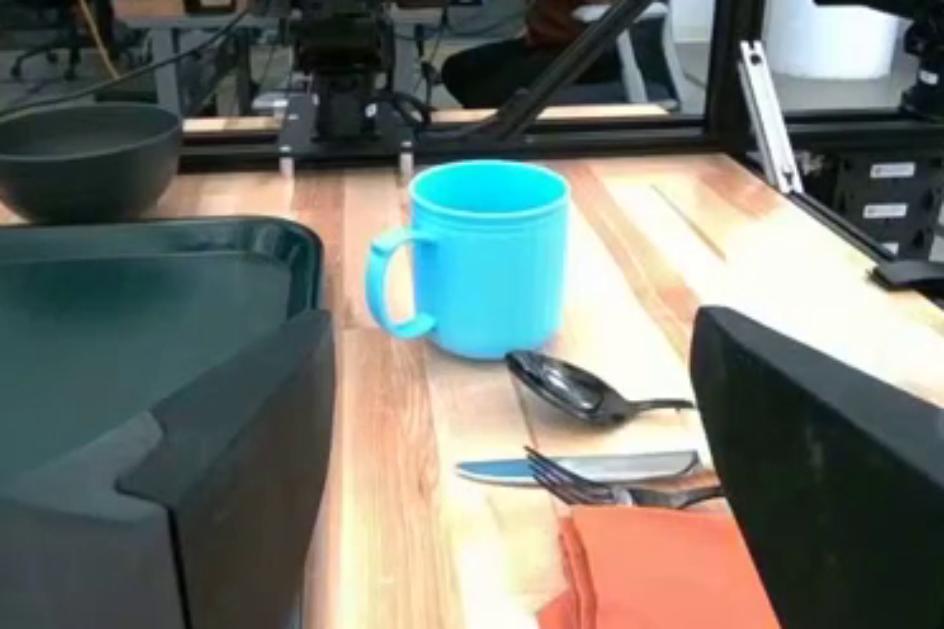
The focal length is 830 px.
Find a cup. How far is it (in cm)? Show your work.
Pixel: (483, 234)
Endpoints: (370, 251), (565, 265)
Size in pixels = √((565 - 370)² + (265 - 251)²) = 196 px
True size ≈ 10.4 cm
Distance from the camera = focal length × true size / size in pixels = 830 × 10.4 / 196 = 44.0 cm
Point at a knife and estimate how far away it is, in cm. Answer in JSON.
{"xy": [640, 465], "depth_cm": 36.4}
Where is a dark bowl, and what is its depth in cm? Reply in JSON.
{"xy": [77, 161], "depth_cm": 54.7}
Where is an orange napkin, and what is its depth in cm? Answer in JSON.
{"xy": [663, 592], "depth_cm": 27.7}
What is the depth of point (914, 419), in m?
0.073
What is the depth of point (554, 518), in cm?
33.6
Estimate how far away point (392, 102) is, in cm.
76.5
